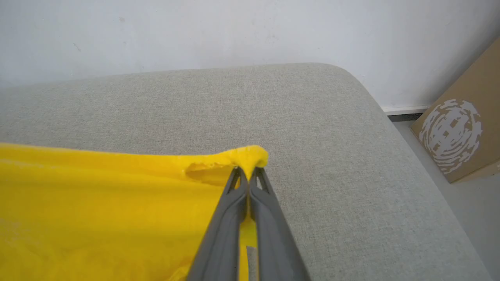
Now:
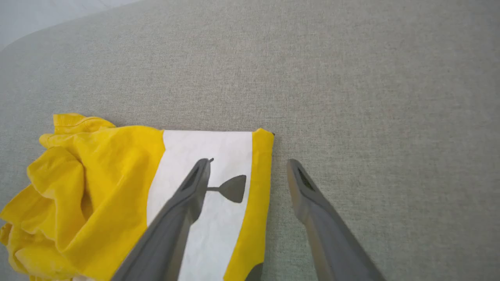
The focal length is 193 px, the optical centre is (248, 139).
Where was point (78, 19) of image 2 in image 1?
out of view
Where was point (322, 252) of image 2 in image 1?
on the gripper
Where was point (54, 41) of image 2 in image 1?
out of view
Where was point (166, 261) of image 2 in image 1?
on the gripper
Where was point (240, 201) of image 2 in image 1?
out of view
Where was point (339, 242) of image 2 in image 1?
on the gripper
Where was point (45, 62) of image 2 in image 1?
out of view
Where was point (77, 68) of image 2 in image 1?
out of view
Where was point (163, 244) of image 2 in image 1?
on the gripper
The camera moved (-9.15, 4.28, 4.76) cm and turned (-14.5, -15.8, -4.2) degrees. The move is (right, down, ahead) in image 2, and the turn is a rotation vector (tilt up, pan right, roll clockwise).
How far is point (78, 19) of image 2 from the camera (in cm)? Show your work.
Match in image 1: out of view, so can't triangulate
Estimated depth ≈ 35.6 cm
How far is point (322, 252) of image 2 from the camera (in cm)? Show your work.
Match in image 1: it moves with the camera, so can't triangulate
Estimated depth ≈ 6.3 cm
